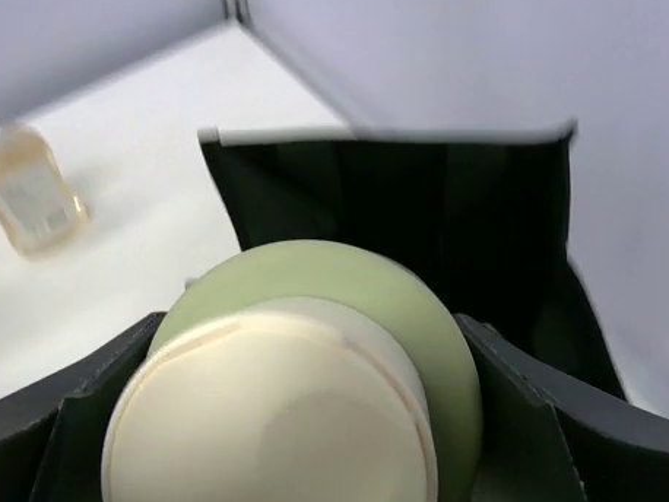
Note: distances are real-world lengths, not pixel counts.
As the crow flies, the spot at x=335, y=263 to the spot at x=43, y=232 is 604 millimetres.
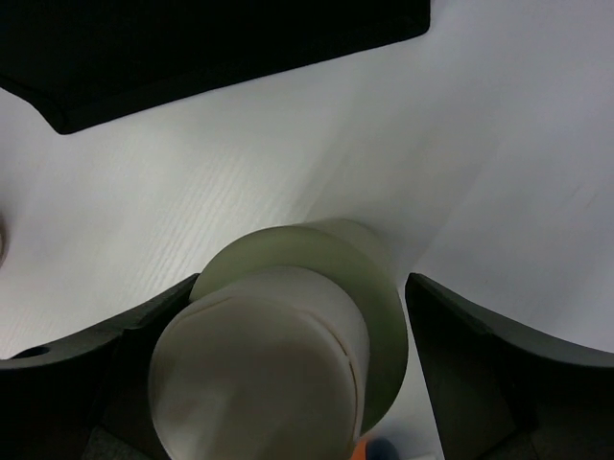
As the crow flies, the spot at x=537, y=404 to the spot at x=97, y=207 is 272 millimetres.
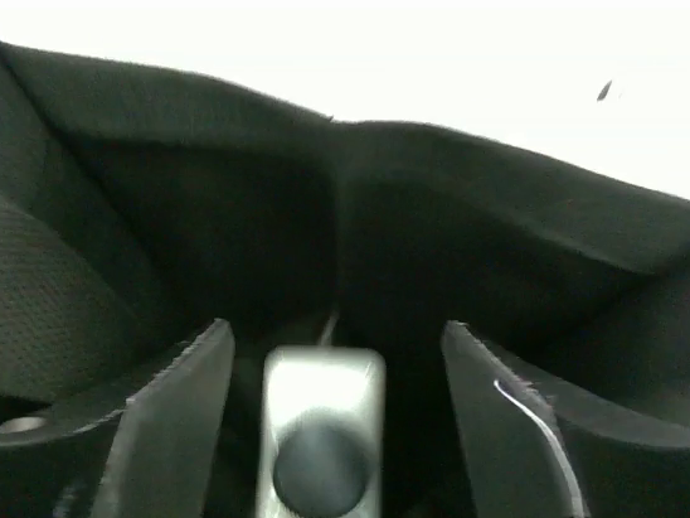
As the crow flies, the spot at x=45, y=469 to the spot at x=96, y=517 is 17 millimetres.
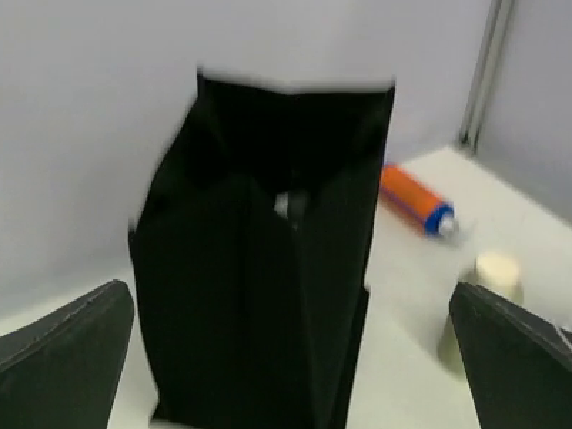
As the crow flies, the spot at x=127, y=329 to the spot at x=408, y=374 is 548 millimetres.
